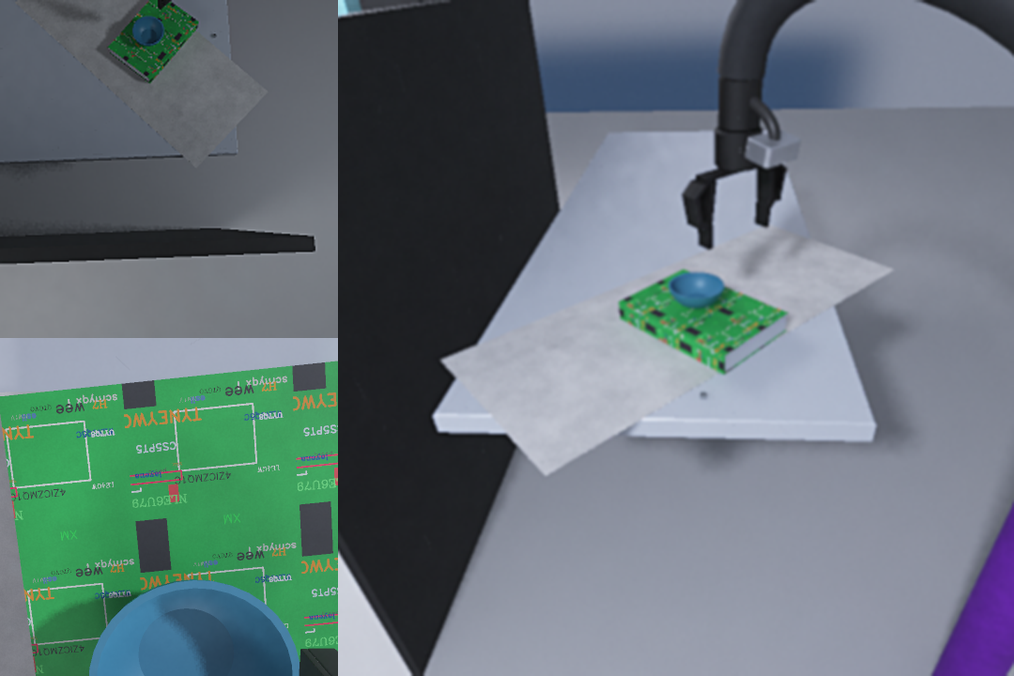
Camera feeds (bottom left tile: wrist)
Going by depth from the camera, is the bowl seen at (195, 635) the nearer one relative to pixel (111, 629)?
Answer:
Nope
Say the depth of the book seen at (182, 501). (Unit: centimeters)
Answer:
22.2 centimeters
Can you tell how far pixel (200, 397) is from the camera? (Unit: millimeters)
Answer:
216 millimeters
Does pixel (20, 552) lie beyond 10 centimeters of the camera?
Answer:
Yep
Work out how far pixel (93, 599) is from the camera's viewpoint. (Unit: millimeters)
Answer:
224 millimeters
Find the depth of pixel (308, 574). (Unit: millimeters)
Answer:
231 millimeters
